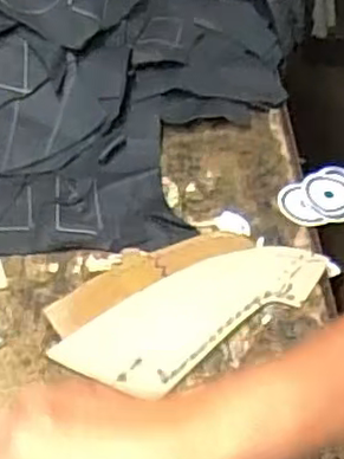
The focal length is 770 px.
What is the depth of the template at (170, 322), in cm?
48.0
